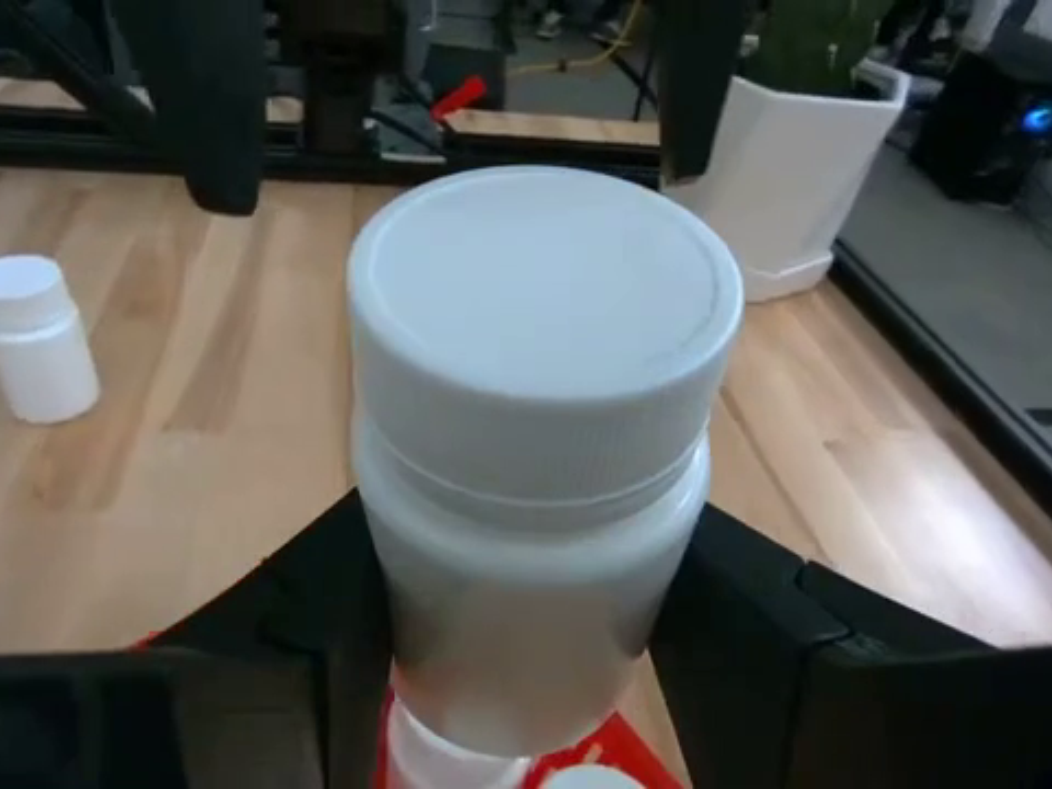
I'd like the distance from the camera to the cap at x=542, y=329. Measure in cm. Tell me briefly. Estimated at 5.6 cm.
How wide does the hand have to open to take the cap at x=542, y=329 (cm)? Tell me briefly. Maybe 3.1 cm.
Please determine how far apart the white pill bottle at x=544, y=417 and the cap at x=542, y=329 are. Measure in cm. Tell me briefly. Just about 0.8 cm.
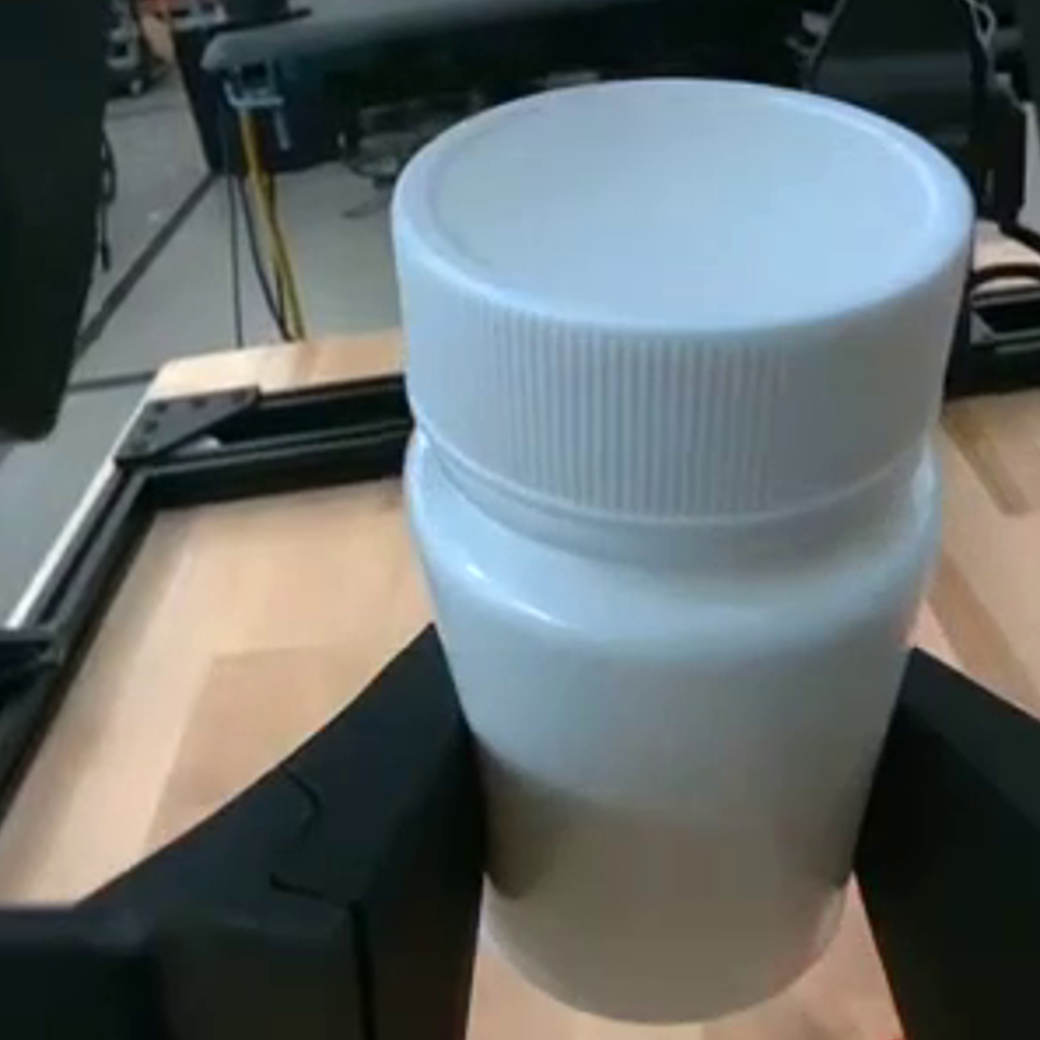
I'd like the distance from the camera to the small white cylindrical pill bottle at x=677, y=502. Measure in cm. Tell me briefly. Estimated at 6.2 cm.
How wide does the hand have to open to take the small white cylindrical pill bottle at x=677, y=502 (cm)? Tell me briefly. Maybe 3.4 cm.
